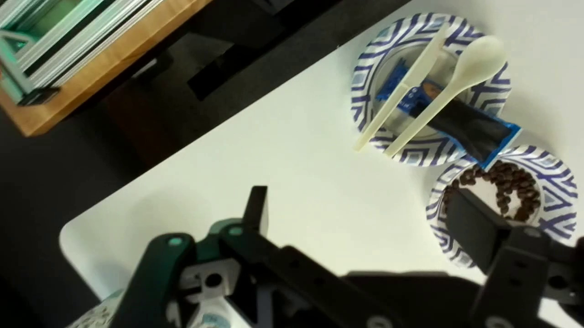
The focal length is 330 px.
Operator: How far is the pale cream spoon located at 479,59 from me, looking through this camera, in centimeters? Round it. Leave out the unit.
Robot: 31
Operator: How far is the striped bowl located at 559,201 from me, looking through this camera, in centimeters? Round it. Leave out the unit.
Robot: 35
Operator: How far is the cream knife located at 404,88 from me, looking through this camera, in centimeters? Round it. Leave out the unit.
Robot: 33
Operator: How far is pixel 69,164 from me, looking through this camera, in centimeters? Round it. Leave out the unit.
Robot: 69
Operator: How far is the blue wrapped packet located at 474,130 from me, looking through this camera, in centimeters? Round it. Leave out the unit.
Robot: 32
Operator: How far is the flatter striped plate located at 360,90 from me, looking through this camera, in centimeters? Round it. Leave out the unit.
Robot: 34
